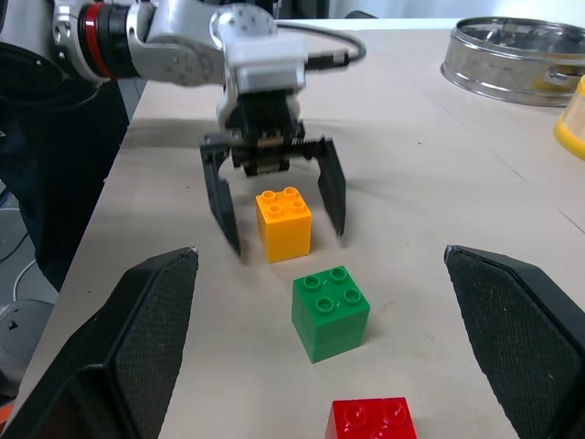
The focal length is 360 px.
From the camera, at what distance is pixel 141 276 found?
0.074 m

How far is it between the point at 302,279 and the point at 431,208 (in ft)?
0.493

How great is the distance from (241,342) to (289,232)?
7.1cm

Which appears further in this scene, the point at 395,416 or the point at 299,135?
the point at 299,135

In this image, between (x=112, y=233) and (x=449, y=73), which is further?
(x=449, y=73)

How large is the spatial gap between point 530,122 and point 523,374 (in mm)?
443

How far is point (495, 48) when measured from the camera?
0.447 m

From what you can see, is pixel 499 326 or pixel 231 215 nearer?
pixel 499 326

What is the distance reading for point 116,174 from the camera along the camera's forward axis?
12.59 inches

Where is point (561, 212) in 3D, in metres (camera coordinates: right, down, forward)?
(0.222, -0.005, 0.291)

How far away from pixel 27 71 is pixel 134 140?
103mm

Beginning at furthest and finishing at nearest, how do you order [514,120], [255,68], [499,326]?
1. [514,120]
2. [255,68]
3. [499,326]

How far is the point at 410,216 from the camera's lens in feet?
0.916

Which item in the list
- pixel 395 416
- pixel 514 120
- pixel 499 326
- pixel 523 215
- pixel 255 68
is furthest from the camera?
pixel 514 120

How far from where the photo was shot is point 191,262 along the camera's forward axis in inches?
3.75

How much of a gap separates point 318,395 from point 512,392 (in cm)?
12.3

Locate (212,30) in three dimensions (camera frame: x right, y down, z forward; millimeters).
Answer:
(-53, -132, 254)

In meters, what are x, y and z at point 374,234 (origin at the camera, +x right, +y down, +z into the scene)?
(0.063, 0.012, 0.263)

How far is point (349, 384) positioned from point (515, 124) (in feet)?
1.229

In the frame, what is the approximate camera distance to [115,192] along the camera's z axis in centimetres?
30.1

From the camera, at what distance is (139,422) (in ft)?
0.213

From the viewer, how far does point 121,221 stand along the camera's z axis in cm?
27.5

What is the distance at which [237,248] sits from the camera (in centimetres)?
23.9
